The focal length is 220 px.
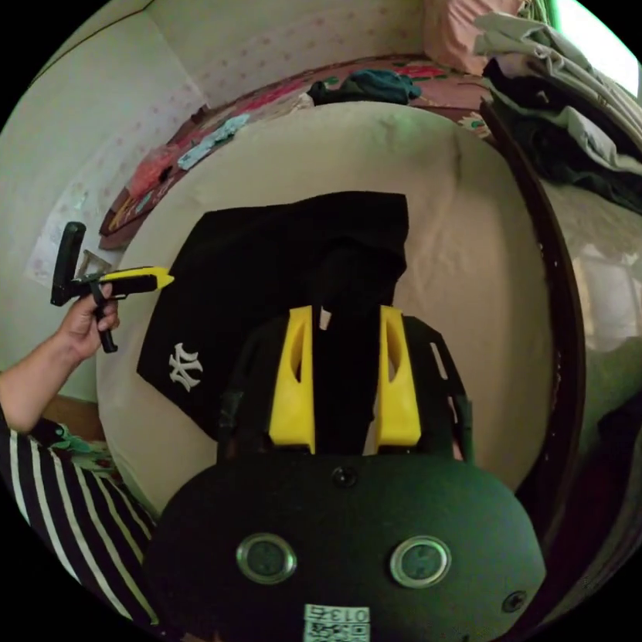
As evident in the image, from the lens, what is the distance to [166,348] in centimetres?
27.0

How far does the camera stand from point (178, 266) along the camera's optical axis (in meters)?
0.31

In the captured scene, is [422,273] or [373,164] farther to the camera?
[373,164]

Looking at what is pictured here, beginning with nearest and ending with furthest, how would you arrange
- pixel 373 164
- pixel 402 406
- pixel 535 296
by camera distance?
pixel 402 406 < pixel 535 296 < pixel 373 164

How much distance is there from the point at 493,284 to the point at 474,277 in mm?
20

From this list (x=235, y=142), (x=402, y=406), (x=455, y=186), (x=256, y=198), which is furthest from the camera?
(x=235, y=142)

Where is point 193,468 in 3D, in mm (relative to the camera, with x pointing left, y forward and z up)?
(170, 219, -191)

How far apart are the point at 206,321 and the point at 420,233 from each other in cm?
27.7

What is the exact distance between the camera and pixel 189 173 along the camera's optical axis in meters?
0.57

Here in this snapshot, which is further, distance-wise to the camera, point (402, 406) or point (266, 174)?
point (266, 174)

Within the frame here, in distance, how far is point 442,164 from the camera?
0.23 meters

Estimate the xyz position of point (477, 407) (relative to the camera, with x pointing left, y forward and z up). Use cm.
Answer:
(-12.9, 14.4, -7.5)

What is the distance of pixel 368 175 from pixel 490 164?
0.19 meters

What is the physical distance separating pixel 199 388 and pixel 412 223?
316 mm

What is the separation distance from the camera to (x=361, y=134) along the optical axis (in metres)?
0.31

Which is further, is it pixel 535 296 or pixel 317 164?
pixel 317 164

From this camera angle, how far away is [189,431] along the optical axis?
0.23 metres

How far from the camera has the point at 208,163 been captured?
536 millimetres

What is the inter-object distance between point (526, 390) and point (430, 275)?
144 millimetres

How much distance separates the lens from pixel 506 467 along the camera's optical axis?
0.381ft

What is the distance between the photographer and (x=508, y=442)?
0.403 ft

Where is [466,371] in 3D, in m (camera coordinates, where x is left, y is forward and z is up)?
(-0.123, 0.156, -0.045)

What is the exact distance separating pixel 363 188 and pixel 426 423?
0.30m
